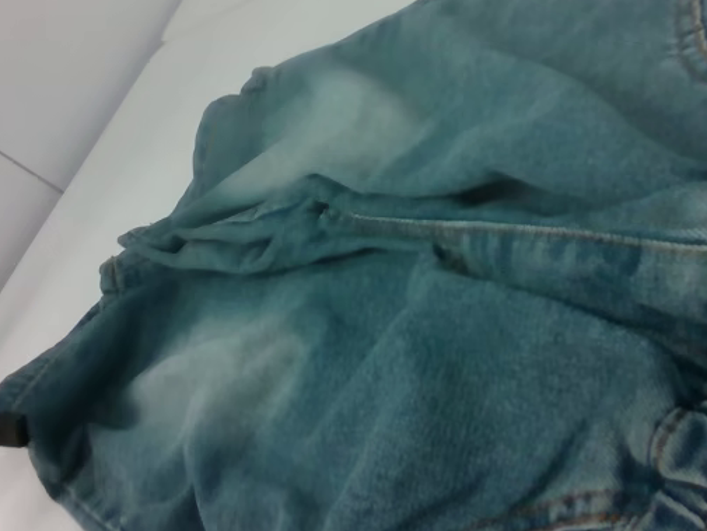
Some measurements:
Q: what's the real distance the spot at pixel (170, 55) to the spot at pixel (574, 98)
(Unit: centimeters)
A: ~65.1cm
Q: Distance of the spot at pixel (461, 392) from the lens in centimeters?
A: I'd say 28.8cm.
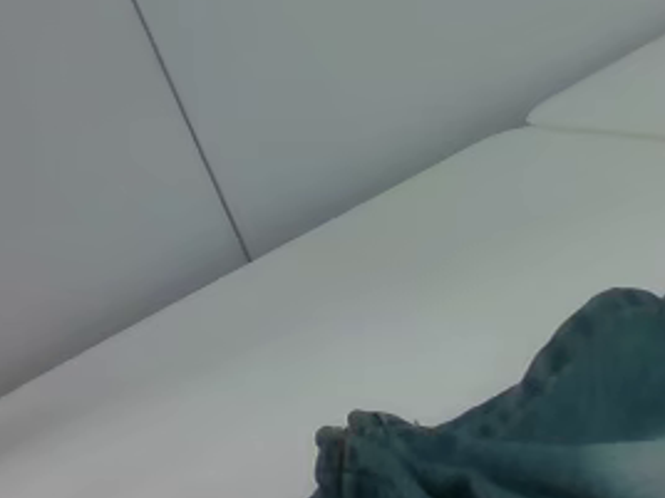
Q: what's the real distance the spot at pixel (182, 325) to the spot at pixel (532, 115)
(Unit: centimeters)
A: ~27.0cm
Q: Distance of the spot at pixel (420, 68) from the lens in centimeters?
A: I'd say 95.8cm.
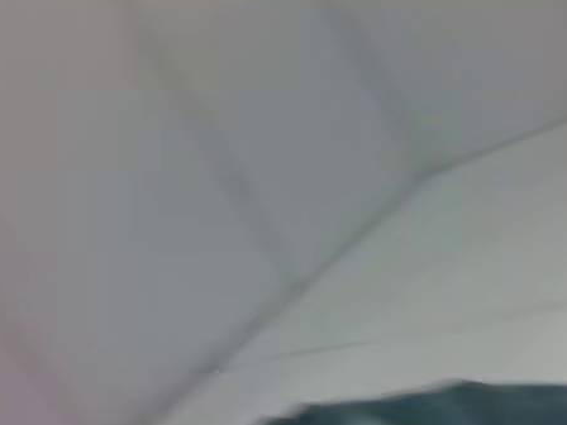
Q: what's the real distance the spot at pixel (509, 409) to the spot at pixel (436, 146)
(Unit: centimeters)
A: ~87.1cm
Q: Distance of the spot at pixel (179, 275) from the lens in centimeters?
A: I'd say 110.1cm.
